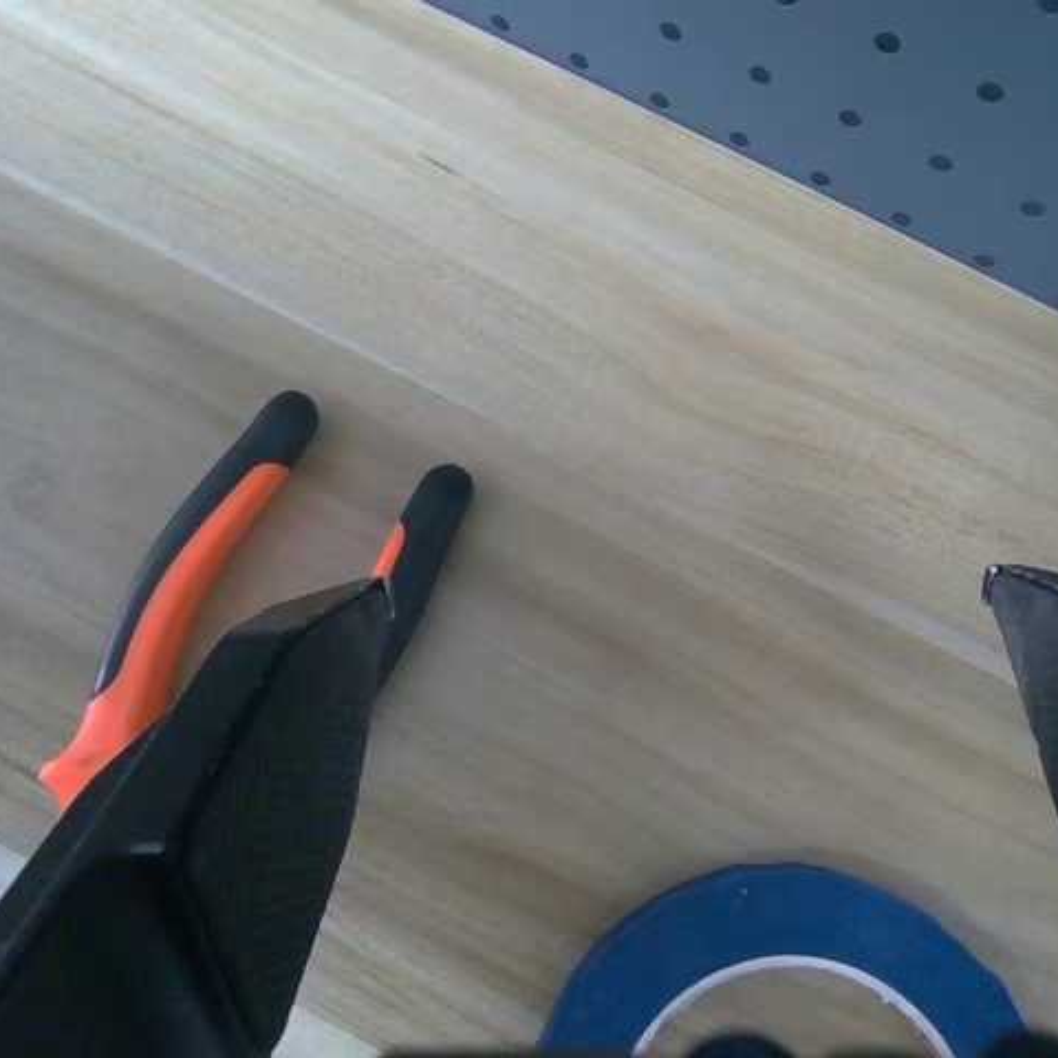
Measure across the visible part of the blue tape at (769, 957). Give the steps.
Physical size ~ 8.1 cm
Opposite edges: (586, 955), (978, 961)
Apparent size = sqrt((978 - 586)**2 + (961 - 955)**2) = 392 px
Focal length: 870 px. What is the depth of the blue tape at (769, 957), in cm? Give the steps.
Depth = focal length * physical size / apparent size = 870 * 8.1 / 392 = 18.0 cm
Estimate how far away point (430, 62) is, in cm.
23.5
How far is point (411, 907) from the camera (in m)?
0.179
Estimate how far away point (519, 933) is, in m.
0.180
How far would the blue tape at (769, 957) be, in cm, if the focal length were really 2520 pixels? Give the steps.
Depth = focal length * physical size / apparent size = 2520 * 8.1 / 392 = 52.1 cm
